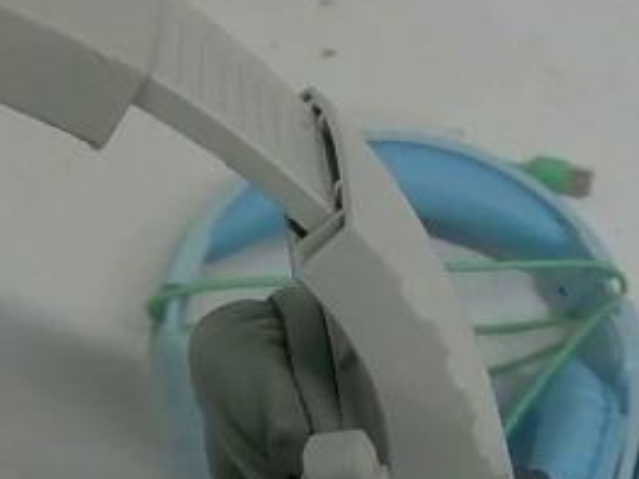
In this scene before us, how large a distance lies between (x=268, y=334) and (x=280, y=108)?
3.9 centimetres

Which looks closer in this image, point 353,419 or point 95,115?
point 95,115

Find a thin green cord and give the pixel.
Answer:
[547, 266]

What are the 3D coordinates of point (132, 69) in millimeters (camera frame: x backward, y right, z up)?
(-102, -19, 17)

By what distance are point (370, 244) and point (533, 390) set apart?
241 mm

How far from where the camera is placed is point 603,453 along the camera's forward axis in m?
0.309

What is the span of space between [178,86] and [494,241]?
0.318 m

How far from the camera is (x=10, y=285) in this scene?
16.37 inches

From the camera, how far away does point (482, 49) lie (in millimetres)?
461

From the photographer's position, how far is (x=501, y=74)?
45.8 cm

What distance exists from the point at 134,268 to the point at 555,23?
0.231 m

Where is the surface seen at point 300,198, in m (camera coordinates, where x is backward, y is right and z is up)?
(-0.116, -0.002, 0.005)

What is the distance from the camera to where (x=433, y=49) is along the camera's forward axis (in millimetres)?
460

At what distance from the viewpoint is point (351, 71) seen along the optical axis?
454 mm

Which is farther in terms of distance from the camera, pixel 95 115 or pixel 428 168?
pixel 428 168

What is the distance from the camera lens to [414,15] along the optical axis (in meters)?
0.465

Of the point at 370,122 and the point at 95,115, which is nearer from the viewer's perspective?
the point at 95,115

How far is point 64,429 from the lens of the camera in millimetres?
398
